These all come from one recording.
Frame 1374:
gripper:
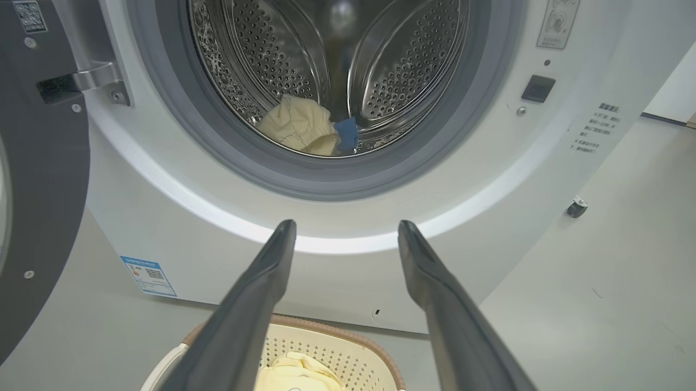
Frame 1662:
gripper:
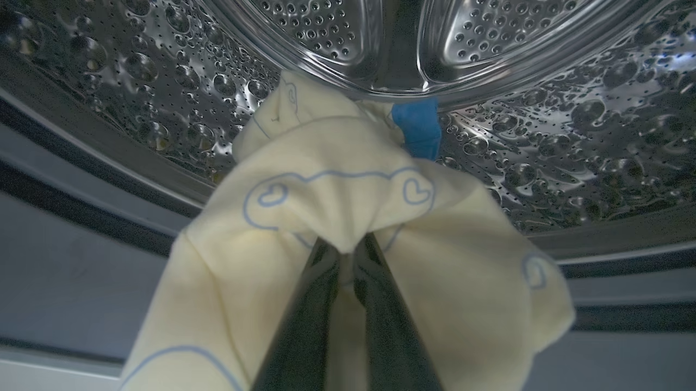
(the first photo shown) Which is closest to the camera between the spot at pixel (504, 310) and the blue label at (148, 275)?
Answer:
the blue label at (148, 275)
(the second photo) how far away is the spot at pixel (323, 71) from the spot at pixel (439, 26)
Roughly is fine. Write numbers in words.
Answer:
fifteen centimetres
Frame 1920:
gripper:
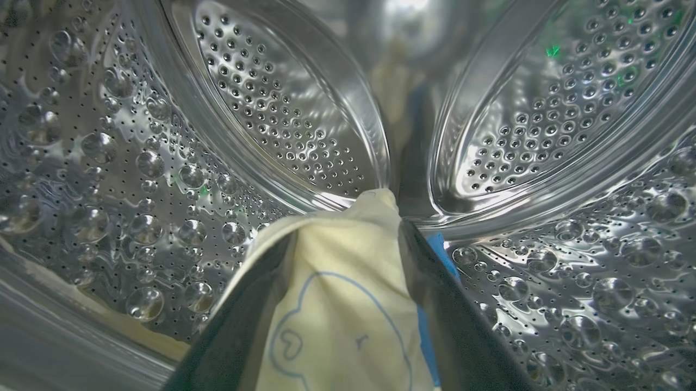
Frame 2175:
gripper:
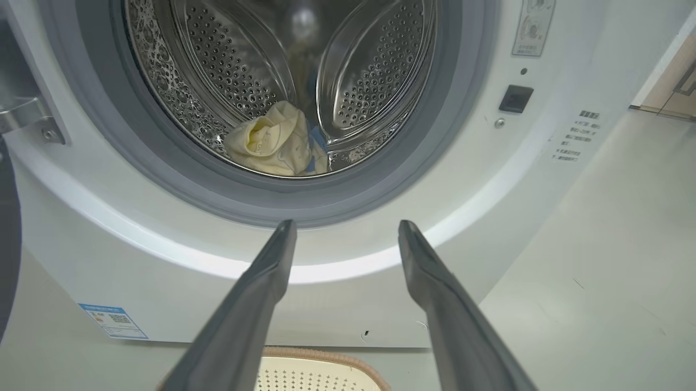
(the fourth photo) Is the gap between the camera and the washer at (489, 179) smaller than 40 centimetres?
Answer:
yes
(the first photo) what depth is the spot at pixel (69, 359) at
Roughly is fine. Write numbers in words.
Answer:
thirty-nine centimetres
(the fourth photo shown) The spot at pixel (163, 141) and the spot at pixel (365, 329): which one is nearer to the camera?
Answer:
the spot at pixel (163, 141)
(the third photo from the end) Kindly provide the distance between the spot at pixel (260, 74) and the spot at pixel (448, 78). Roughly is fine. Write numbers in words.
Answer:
twenty-four centimetres
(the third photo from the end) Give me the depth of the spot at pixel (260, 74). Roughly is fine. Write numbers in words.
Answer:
thirty-one centimetres
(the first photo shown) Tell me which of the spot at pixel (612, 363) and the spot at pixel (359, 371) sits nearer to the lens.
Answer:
the spot at pixel (359, 371)
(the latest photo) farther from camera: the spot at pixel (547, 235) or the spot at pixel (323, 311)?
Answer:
the spot at pixel (547, 235)
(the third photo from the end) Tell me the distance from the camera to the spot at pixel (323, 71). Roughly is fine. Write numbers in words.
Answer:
thirty-six centimetres
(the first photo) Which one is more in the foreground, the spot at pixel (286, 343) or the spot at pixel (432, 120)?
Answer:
the spot at pixel (432, 120)
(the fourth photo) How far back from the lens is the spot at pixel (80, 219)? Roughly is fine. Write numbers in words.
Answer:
twenty-five centimetres
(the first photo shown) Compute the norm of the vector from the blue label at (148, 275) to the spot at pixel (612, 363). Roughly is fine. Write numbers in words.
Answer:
ninety centimetres
